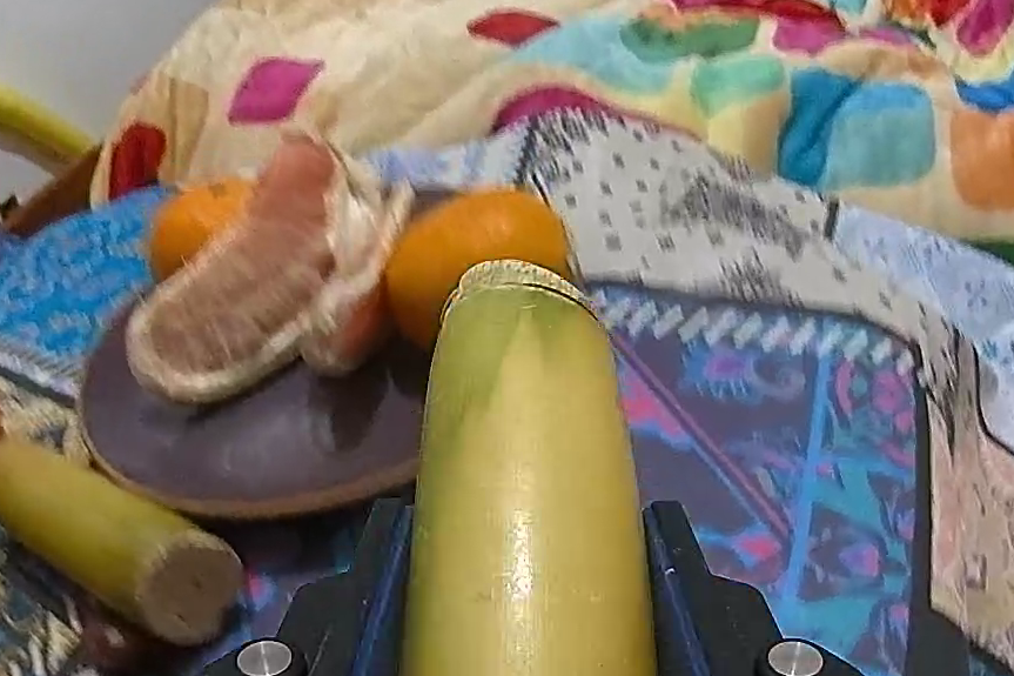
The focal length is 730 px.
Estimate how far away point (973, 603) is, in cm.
27.0
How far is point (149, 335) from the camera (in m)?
0.225
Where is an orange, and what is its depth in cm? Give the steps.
Position in the image: (505, 222)
Opposite edges: (389, 299), (554, 214)
Span in the image = sqrt((554 - 389)^2 + (299 - 214)^2) = 186 px
Actual span: about 6.0 cm
Distance = focal length * actual span / span in the image = 730 * 6.0 / 186 = 23.5 cm
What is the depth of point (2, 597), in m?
0.191
